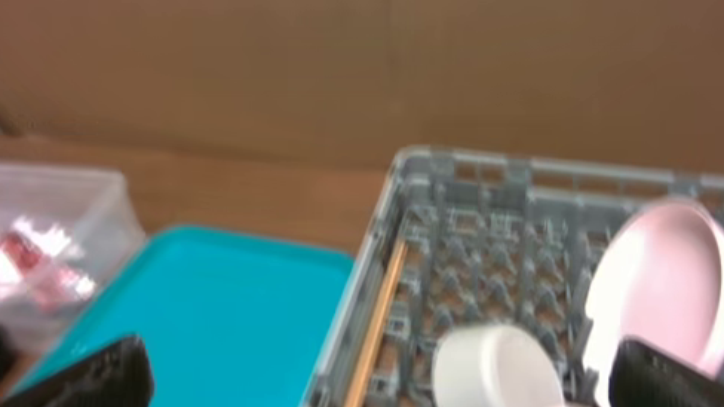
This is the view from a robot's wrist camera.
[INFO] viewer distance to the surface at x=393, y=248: 22.9 in.
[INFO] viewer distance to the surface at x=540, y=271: 21.8 in.
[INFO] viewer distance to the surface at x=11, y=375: 20.7 in.
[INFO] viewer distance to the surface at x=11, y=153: 35.0 in.
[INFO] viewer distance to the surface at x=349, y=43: 24.9 in.
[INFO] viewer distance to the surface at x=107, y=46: 29.4 in.
